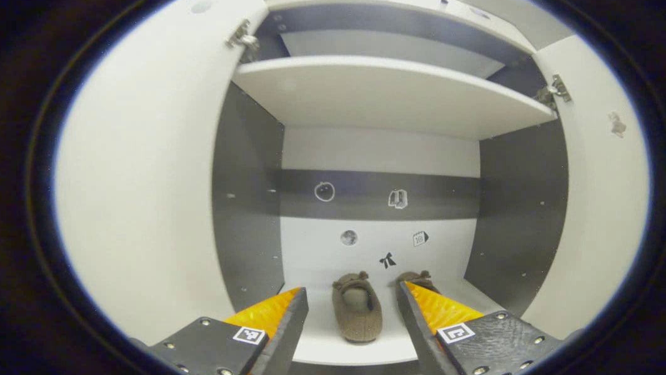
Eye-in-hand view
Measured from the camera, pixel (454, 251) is 0.421 m away.
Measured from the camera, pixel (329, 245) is 0.443 m away.
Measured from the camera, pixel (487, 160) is 0.386 m away.
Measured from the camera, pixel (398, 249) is 0.432 m away.
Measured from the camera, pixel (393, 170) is 0.433 m away.
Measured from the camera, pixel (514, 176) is 0.293 m away.
